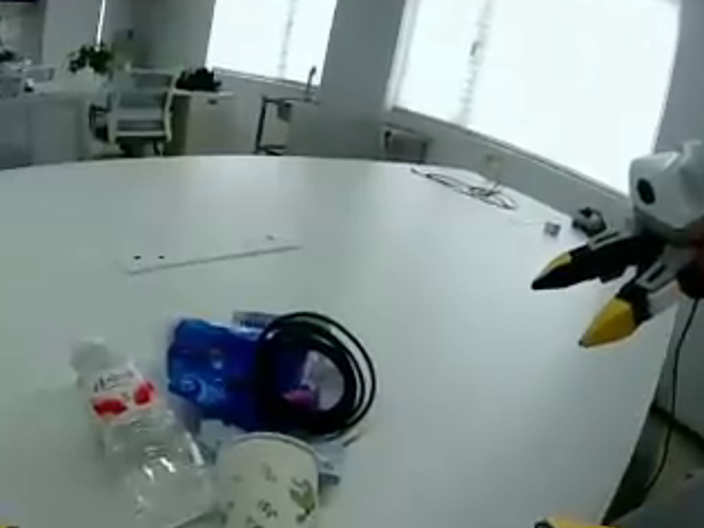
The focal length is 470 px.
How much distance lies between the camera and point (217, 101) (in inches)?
132.90

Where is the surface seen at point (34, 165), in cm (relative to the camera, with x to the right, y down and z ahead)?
(-77.2, -27.3, 96.0)

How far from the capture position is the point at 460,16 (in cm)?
262.6

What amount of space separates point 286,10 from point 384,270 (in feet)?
12.05

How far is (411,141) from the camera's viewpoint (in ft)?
9.03

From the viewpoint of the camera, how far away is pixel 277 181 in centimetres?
111.5

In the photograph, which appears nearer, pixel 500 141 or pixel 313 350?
pixel 313 350

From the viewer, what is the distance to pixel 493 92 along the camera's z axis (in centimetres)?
258.6

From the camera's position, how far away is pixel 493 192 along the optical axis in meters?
1.81

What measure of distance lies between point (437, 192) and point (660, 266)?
3.834 ft

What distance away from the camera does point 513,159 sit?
8.293 ft

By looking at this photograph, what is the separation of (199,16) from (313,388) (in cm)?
507.0

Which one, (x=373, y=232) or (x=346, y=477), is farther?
(x=373, y=232)

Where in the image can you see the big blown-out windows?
(533,18)

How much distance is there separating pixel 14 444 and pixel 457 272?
0.72 metres

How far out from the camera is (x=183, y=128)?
3.27m

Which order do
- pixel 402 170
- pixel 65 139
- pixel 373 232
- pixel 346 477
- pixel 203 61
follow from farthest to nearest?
pixel 203 61
pixel 402 170
pixel 65 139
pixel 373 232
pixel 346 477

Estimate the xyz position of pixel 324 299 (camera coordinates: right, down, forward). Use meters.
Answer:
(-0.035, 0.045, 0.596)
